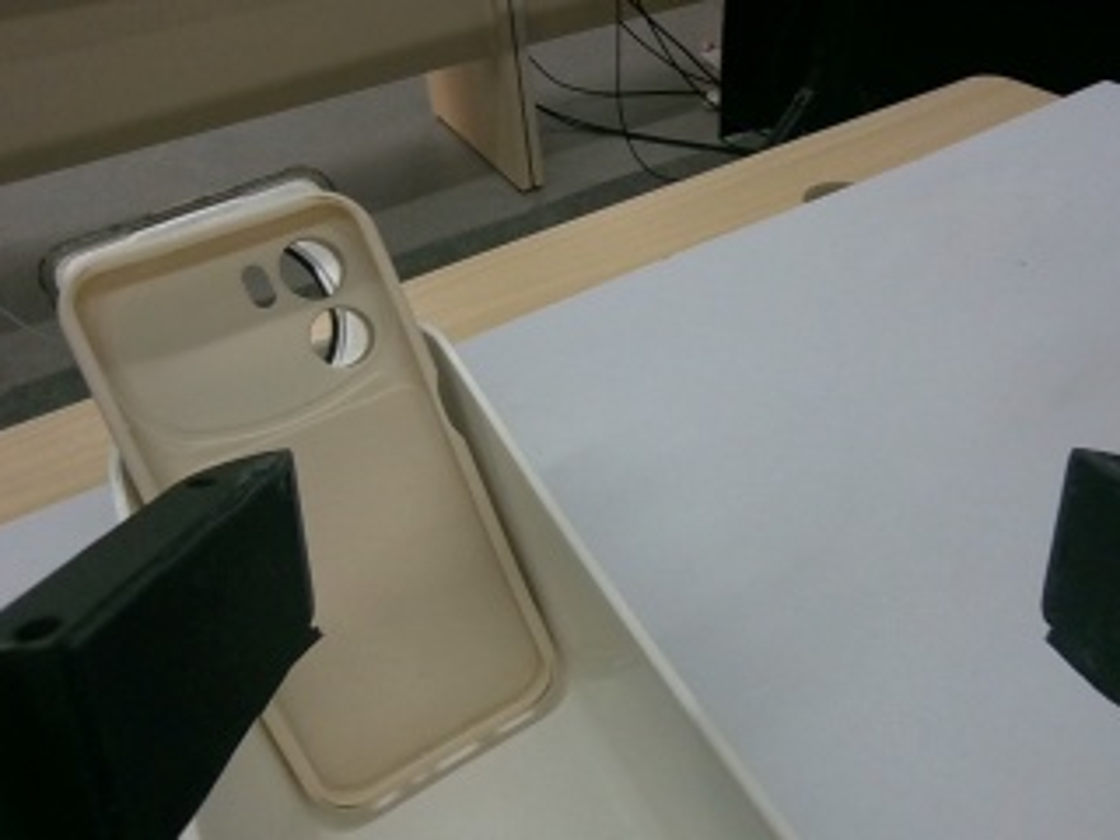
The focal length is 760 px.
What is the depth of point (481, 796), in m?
0.230
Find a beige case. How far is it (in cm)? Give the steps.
Location: (246, 341)
Opposite edges: (191, 215), (440, 775)
Size in the image = √((440 - 191)² + (775 - 215)²) = 613 px
True size ≈ 17.9 cm
Distance from the camera = focal length · true size / size in the image = 760 · 17.9 / 613 = 22.2 cm
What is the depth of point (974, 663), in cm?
25.4
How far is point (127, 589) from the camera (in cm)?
6.0
